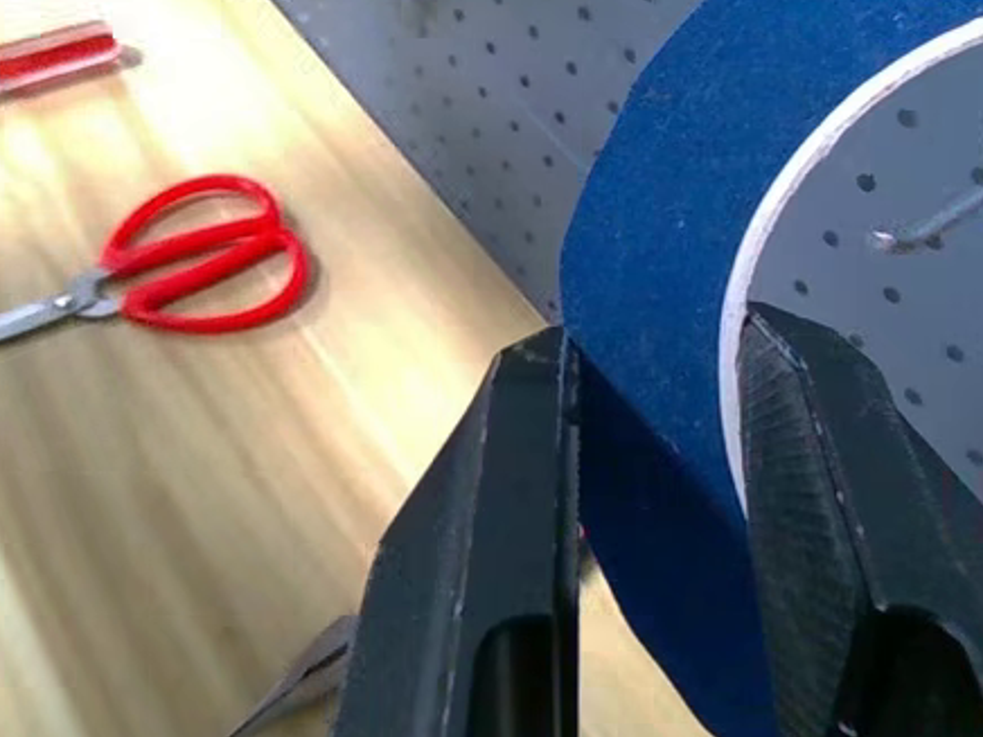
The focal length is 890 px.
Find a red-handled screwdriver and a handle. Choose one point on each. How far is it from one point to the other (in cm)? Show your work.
Red-handled screwdriver: pixel (3, 70), depth: about 46.8 cm
Handle: pixel (258, 235), depth: about 43.0 cm
Gap in the image plane: about 17.6 cm
Depth gap = 46.8 - 43.0 = 3.8 cm
Distance = sqrt(gap in the image plane^2 + depth gap^2) = sqrt(17.6^2 + 3.8^2) = 18.0 cm
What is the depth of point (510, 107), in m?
0.404
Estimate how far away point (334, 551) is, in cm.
34.2
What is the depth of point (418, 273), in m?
0.431
